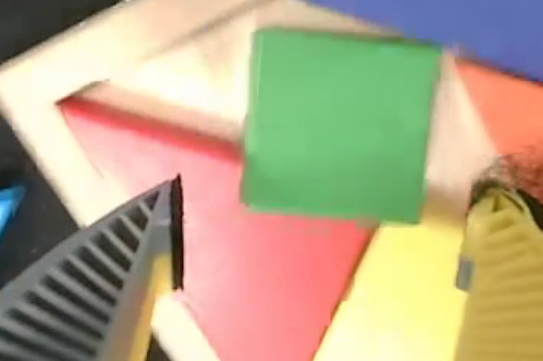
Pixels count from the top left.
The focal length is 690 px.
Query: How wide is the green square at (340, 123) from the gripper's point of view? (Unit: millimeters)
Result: 34 millimeters
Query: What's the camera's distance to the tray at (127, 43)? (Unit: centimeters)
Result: 13.3 centimeters
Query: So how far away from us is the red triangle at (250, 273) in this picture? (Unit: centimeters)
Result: 14.6 centimeters
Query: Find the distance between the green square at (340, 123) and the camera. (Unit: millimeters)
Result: 132 millimeters
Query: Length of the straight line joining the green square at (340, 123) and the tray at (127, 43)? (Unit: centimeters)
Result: 4.3 centimeters
